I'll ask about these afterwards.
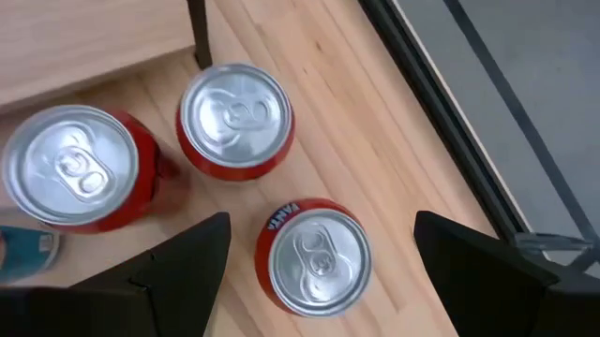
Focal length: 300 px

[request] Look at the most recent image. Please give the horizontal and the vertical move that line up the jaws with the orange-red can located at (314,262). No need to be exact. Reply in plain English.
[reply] Go 0 centimeters left and 4 centimeters down.
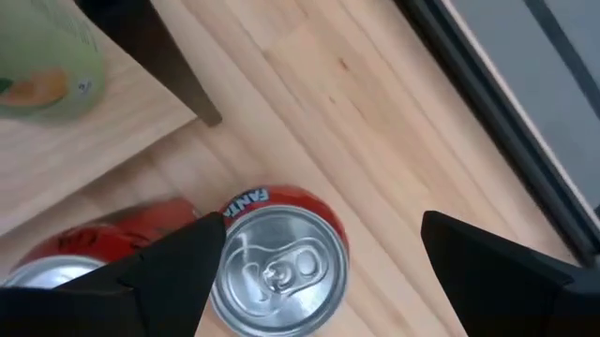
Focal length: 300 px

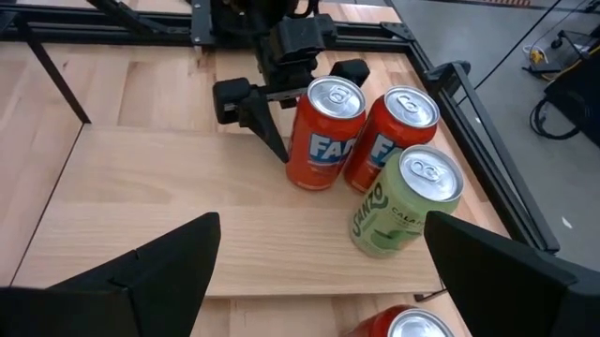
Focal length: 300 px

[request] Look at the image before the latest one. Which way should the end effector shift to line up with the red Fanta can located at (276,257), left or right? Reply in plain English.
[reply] Left for the red Fanta can located at (276,257).
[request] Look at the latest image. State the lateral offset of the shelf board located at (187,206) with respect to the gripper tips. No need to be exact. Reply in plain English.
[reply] 13 centimeters left to line up with the shelf board located at (187,206).
